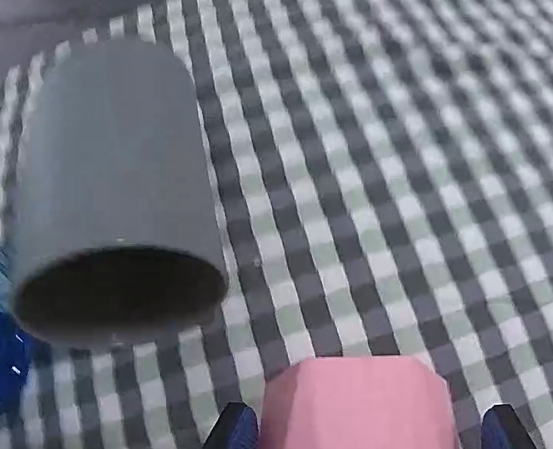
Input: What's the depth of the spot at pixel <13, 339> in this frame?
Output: ~162 mm
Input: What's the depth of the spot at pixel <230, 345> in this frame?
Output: ~162 mm
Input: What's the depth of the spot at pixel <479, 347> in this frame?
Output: ~148 mm
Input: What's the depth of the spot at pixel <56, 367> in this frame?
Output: ~168 mm
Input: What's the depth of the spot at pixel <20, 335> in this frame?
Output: ~166 mm
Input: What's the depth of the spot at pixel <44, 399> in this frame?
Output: ~162 mm
